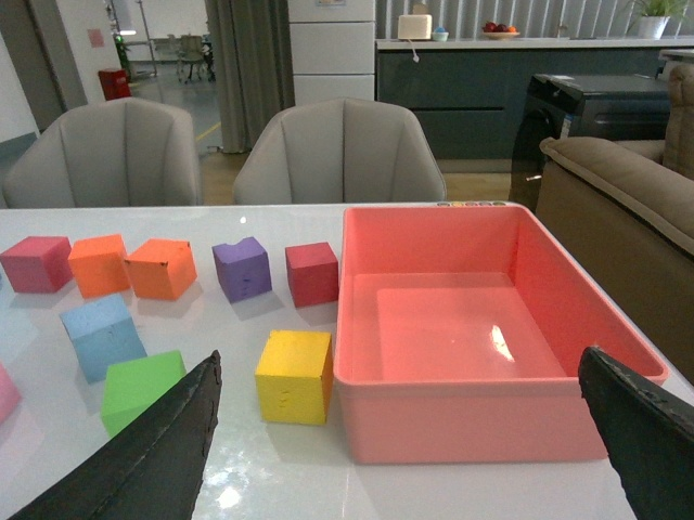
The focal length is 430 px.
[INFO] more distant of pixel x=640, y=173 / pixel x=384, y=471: pixel x=640, y=173
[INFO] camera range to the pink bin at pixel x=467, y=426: 33.5 centimetres
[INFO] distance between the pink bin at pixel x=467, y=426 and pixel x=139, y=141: 102.4 centimetres
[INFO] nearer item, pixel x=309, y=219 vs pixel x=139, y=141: pixel x=309, y=219
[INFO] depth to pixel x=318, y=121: 102.4 centimetres
